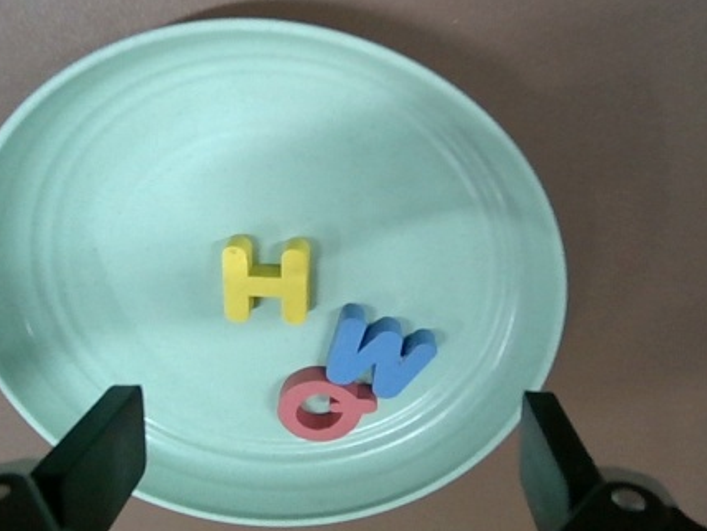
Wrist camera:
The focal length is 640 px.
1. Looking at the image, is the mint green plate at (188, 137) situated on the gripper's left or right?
left
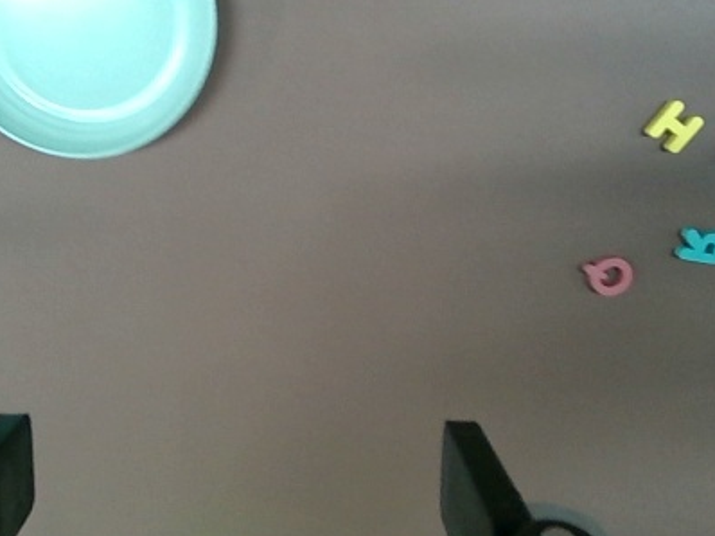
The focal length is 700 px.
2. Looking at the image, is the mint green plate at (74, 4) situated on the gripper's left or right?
left
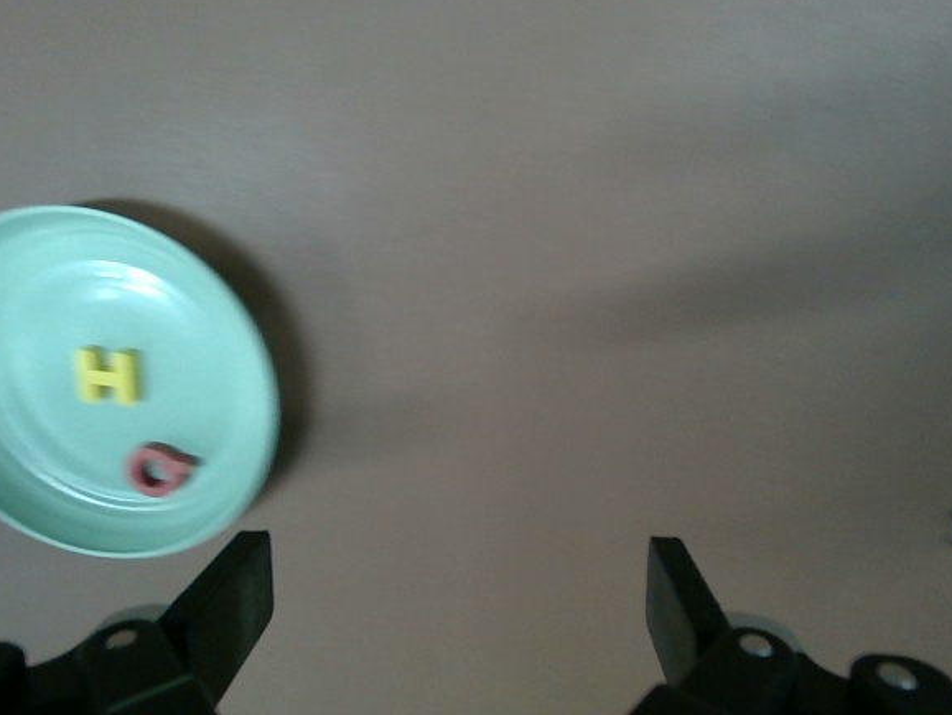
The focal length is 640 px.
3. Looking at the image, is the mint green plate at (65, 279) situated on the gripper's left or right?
left
